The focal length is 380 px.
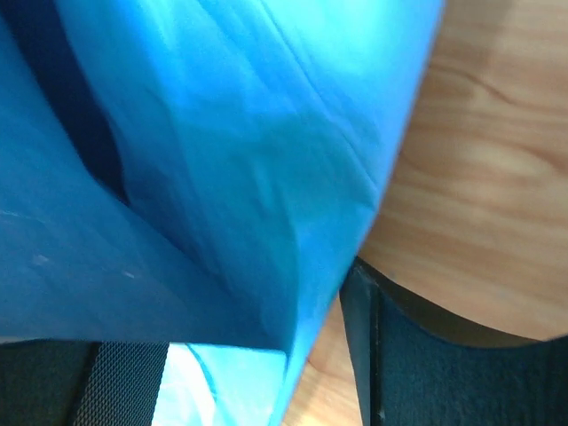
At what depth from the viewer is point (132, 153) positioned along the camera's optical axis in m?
0.14

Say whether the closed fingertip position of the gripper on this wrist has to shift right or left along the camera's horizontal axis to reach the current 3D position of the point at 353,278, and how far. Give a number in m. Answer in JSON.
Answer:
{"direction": "right", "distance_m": 0.032}

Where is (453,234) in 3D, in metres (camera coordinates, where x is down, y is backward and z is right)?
(0.007, -0.124, 0.054)

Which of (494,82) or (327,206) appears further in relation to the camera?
(327,206)

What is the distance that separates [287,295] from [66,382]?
9.2 centimetres

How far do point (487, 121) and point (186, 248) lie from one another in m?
0.11

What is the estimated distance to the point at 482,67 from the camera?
104mm

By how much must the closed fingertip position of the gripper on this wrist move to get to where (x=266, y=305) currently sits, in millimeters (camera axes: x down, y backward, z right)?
(18, -3, 2)

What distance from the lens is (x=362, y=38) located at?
11.4 cm

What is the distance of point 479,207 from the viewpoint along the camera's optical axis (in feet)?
0.38

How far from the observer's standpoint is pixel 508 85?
4.03 inches

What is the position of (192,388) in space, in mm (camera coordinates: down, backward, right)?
(102, -221, -54)

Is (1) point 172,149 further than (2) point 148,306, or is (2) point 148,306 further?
(1) point 172,149

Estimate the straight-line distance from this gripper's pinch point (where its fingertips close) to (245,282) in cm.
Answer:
1.1

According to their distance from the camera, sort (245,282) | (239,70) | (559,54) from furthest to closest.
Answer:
(245,282) > (239,70) > (559,54)

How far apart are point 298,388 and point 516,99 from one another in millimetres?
159

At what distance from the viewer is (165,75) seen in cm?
13.0

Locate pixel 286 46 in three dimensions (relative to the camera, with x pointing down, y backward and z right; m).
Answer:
(-0.053, -0.121, 0.001)

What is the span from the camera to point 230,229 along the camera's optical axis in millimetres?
145

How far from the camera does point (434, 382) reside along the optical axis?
2.50 inches

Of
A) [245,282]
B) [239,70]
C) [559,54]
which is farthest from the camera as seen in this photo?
[245,282]

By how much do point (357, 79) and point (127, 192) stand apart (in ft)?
0.31

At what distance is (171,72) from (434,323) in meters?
0.11

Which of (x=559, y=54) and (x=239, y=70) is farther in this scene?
(x=239, y=70)

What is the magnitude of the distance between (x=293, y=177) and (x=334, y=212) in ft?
0.06

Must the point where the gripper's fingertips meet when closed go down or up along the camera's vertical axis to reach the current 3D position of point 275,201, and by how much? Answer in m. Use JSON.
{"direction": "up", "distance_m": 0.023}

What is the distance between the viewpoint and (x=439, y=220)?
0.12 meters
